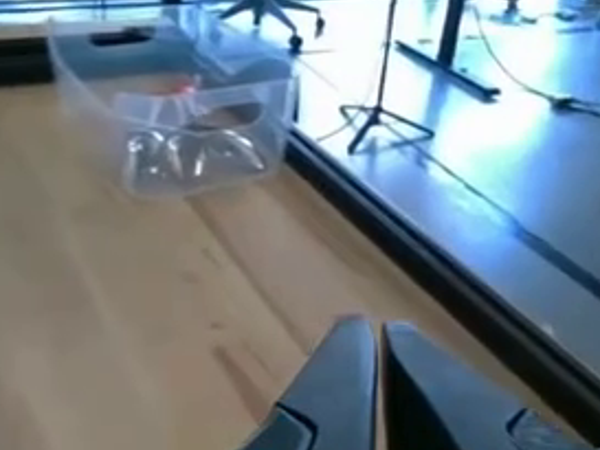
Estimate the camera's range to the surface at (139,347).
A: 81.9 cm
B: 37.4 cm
B
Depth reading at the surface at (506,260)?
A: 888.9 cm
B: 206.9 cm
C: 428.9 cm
B
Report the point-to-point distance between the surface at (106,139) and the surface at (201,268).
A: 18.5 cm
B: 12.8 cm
B
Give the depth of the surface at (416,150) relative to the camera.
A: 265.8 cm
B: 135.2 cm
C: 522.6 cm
A
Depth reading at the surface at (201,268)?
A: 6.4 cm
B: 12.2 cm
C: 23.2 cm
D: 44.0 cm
D
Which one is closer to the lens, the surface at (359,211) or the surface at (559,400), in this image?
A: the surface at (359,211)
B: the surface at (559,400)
B
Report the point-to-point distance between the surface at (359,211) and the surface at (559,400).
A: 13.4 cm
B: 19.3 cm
B
